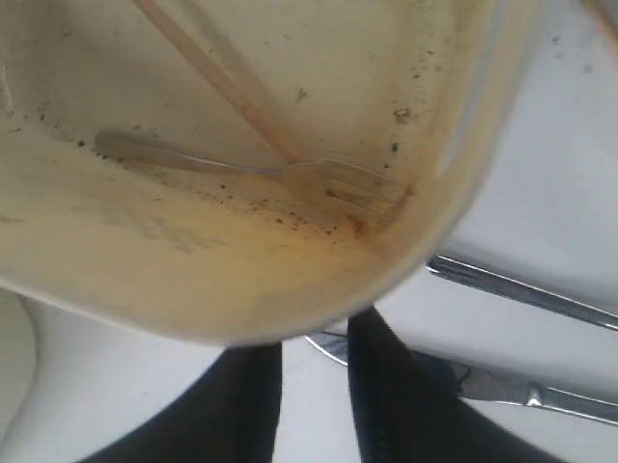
What's the depth of the surface at (423, 305) in this frame? [meters]
Answer: Looks like 0.223 metres.
Which has the larger distance to the camera, the surface at (146, 382) or the surface at (398, 394)?
Answer: The surface at (146, 382) sits farther back.
Between the surface at (89, 350) and the surface at (423, 305), how far is it? [meters]
Answer: About 0.176 metres, straight-line.
